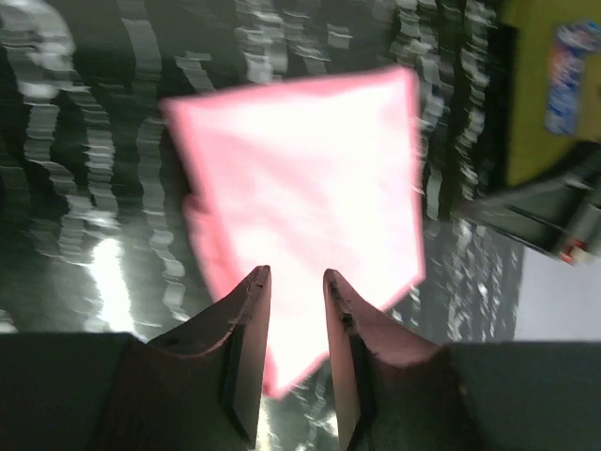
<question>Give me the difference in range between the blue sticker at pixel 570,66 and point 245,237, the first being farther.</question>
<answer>17.6 cm</answer>
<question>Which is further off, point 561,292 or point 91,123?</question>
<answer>Point 561,292</answer>
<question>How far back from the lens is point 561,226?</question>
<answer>30.0 cm</answer>
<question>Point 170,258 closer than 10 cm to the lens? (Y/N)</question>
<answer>N</answer>
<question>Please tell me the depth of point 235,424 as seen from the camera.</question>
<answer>7.5 cm</answer>
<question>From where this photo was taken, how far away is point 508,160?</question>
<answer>50.8 cm</answer>
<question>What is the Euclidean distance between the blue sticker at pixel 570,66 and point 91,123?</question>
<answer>50.2 cm</answer>
